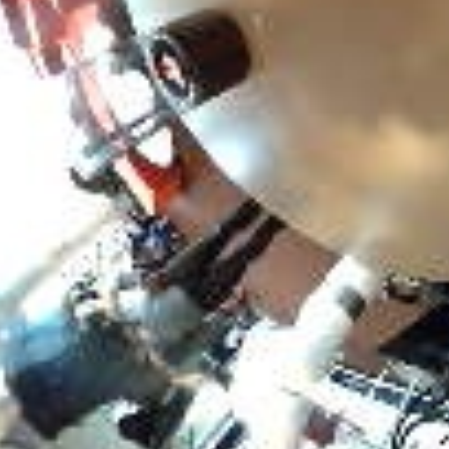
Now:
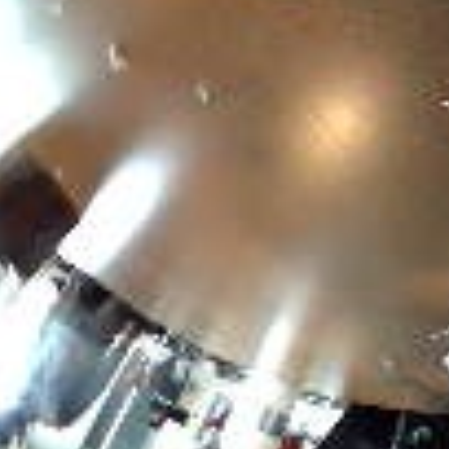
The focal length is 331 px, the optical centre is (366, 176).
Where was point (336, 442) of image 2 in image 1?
[403, 341]
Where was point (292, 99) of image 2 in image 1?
out of view
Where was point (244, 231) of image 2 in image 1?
[417, 21]
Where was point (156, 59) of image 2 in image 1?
out of view
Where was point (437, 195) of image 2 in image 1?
out of view
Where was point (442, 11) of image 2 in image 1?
out of view
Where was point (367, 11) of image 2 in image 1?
out of view
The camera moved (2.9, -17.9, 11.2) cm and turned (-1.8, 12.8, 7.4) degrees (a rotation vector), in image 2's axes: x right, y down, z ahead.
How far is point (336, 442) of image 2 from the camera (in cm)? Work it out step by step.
In image 1: (403, 341)
Lens distortion: too large to triangulate
Estimated depth ≈ 49.6 cm
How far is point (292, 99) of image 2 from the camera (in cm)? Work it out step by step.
In image 1: out of view, so can't triangulate
Estimated depth ≈ 10.3 cm
